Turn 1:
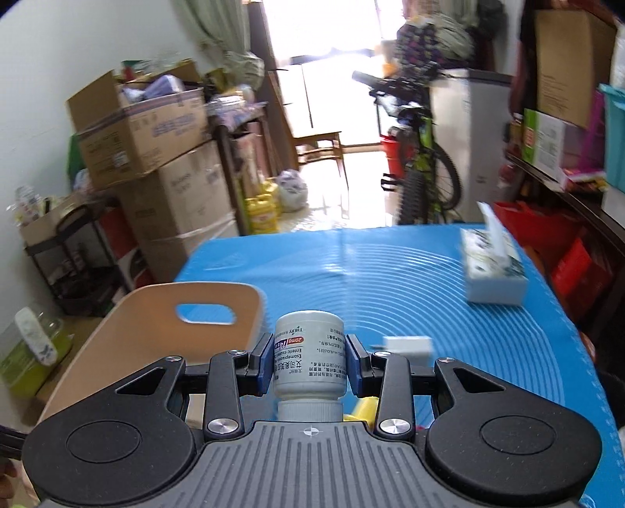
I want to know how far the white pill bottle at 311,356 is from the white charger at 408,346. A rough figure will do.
Roughly 21 centimeters.
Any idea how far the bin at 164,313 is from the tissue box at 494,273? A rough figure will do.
Roughly 44 centimeters.
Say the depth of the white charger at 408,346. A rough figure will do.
Roughly 29 centimeters.
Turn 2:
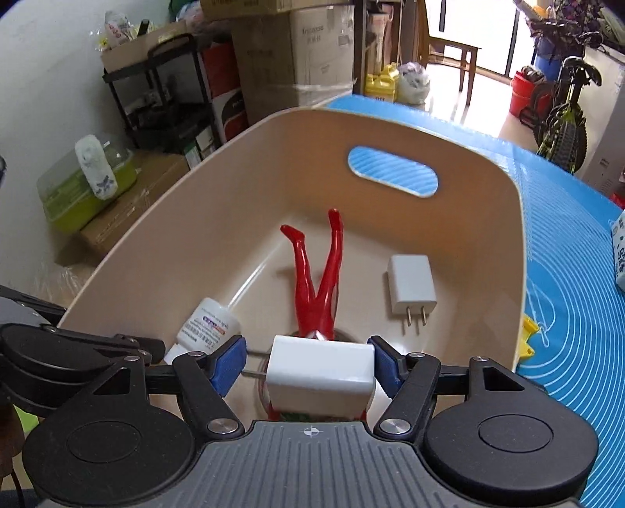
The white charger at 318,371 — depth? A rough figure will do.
Roughly 11 centimeters.
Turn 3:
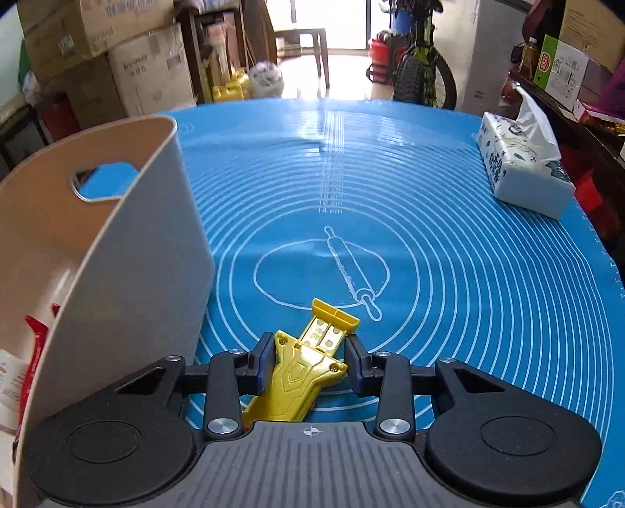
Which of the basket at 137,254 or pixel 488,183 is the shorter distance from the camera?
The basket at 137,254.
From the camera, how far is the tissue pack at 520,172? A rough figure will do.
Roughly 22 centimeters.
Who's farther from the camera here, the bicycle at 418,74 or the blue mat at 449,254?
The bicycle.
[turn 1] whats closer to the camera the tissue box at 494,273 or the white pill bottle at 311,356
The white pill bottle.
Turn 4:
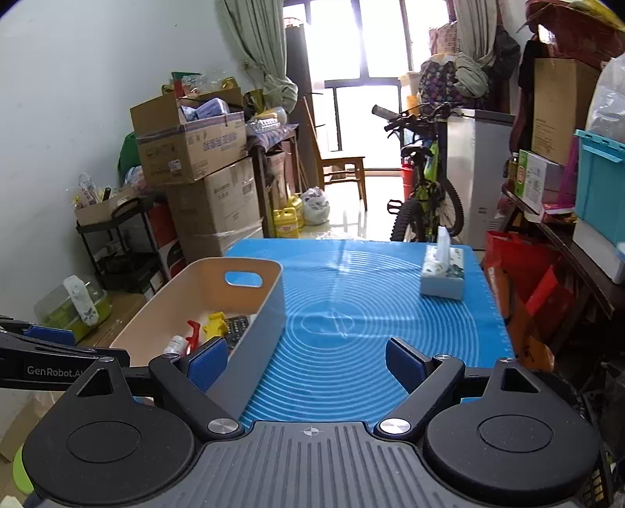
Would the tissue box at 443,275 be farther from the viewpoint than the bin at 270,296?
Yes.
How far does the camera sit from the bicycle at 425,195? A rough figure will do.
Roughly 113 centimeters.
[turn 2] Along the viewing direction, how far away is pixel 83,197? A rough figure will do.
Roughly 62 centimeters.
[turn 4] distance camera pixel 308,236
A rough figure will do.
Roughly 192 centimeters.
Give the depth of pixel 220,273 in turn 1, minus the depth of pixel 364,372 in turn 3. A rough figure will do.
45 centimeters.
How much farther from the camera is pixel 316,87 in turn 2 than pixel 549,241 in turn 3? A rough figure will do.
62 centimeters.
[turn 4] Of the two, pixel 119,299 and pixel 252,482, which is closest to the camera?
Pixel 252,482.
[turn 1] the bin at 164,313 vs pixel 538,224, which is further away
Pixel 538,224.
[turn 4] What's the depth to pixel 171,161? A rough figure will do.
Roughly 97 centimeters.
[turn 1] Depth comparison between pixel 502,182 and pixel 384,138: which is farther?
Pixel 384,138.
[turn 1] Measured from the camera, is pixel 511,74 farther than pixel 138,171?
Yes.
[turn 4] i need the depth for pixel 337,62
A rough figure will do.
Roughly 258 centimeters.
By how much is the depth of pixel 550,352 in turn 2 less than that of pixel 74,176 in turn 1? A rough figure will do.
77 centimeters.
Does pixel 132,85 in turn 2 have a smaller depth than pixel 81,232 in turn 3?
No.
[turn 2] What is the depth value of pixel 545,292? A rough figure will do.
Roughly 24 centimeters.
